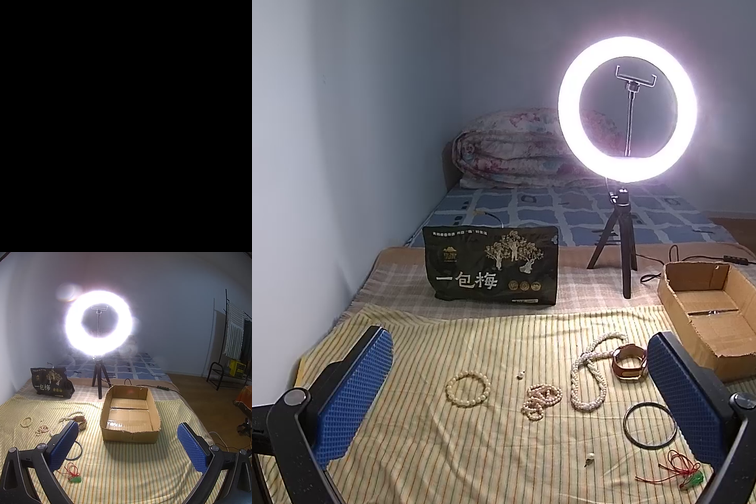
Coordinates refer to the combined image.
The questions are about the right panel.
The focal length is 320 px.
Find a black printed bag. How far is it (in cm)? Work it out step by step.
Pixel: (491, 273)
Edges: (425, 264), (556, 265)
Size in pixels = √((556 - 425)² + (265 - 264)²) = 131 px
Real size ≈ 23.5 cm
Distance from the camera = focal length × real size / size in pixels = 320 × 23.5 / 131 = 57.4 cm
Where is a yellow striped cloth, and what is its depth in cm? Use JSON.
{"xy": [464, 474], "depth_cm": 27.6}
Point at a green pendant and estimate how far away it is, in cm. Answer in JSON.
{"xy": [681, 470], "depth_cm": 25.3}
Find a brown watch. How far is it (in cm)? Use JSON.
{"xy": [630, 362], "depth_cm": 42.8}
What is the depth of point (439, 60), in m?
1.147
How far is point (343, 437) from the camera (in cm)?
6.8
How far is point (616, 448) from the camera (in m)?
0.300
